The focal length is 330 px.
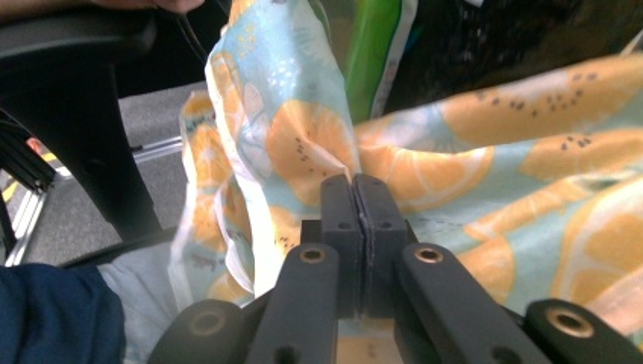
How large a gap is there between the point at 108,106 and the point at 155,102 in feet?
4.656

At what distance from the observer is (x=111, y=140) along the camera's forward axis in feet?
1.152

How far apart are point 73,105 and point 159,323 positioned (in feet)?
0.714

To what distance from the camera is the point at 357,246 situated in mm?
81

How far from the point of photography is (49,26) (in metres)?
0.271

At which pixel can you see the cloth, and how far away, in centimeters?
(304, 152), 11.6 centimeters

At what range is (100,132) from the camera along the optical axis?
0.338 meters

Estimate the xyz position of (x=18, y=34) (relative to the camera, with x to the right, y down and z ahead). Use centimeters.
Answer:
(-24.5, -11.9, 26.6)

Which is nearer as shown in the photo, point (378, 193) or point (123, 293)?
point (378, 193)

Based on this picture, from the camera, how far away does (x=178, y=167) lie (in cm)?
126.1

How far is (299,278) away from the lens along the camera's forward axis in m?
0.063

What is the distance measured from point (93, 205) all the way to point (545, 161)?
1.406m

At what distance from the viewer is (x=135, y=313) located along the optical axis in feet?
0.829

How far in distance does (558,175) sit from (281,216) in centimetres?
10.3

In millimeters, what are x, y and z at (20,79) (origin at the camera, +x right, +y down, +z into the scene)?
(-241, -82, 263)

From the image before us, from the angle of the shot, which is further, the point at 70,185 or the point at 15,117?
the point at 70,185

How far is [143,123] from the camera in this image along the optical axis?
1.485 m
